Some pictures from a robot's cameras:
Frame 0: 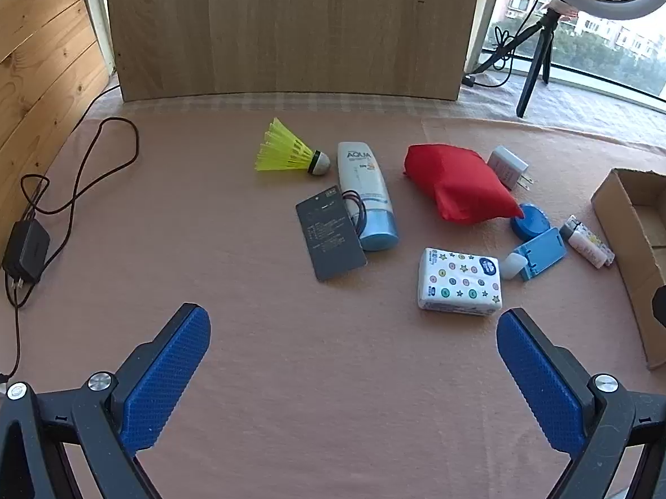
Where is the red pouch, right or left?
Right.

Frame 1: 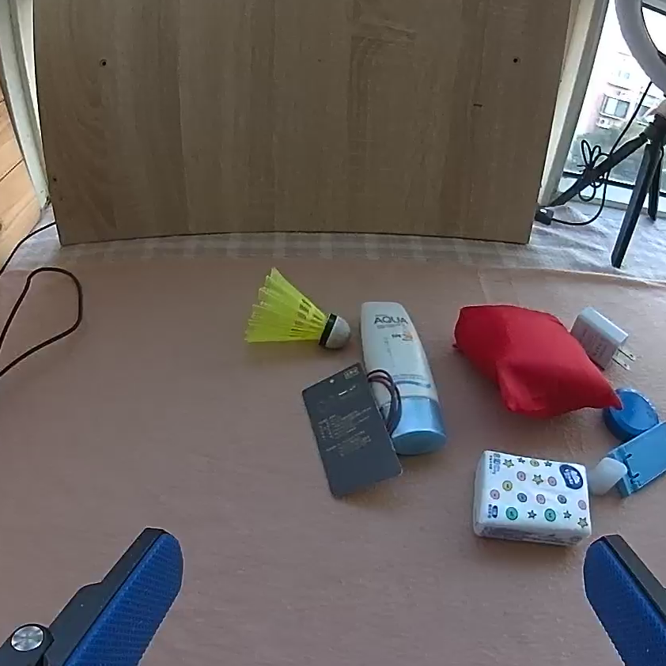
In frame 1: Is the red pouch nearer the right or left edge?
Right.

